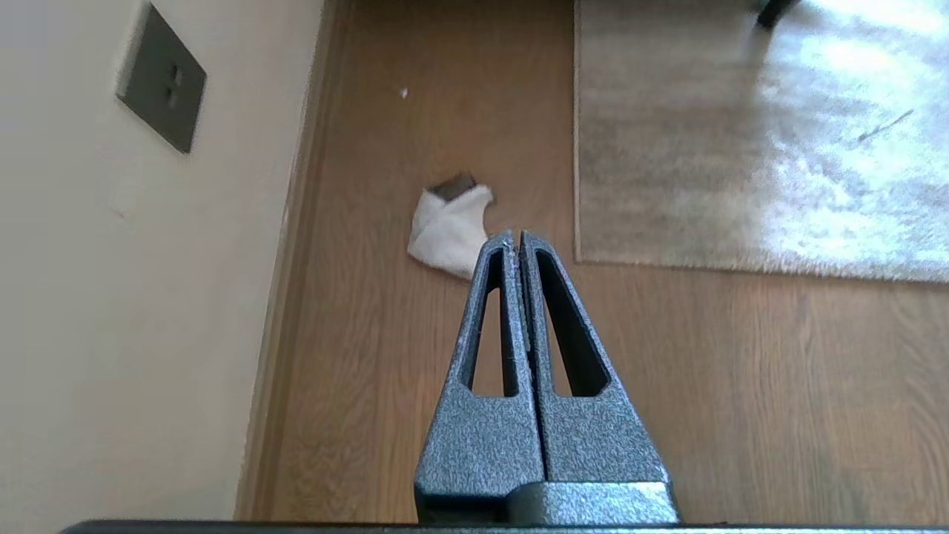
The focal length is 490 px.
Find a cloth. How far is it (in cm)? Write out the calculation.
Location: (448, 230)
Endpoints: (435, 268), (468, 173)
Apparent span = sqrt((468 - 435)**2 + (268 - 173)**2) = 101 px
Physical span ~ 14.7 cm
Distance from the camera = focal length * physical span / apparent span = 490 * 14.7 / 101 = 71.3 cm
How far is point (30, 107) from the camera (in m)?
0.27
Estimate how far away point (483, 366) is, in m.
0.67
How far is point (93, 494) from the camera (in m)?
0.34
